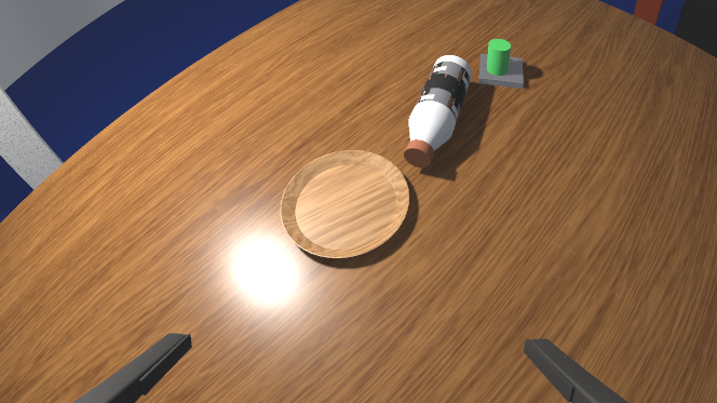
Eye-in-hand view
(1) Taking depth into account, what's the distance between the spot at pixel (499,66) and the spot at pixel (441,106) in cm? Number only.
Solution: 14.2
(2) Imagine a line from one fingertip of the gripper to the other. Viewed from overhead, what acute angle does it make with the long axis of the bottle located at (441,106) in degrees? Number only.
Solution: 67
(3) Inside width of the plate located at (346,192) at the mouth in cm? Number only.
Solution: 13.6
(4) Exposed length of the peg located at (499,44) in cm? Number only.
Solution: 4.1
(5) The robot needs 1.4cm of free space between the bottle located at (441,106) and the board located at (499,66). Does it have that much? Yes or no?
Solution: Yes.
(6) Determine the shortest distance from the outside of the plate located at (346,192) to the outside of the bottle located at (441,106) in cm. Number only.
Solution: 1.2
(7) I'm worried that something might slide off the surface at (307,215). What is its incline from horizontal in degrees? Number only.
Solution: 0
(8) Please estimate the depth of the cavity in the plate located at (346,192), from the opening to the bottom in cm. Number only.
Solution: 1.0
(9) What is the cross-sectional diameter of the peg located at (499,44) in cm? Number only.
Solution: 3.1
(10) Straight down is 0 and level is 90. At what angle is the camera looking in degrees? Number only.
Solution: 36
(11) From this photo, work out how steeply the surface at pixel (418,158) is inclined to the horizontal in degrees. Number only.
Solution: 90
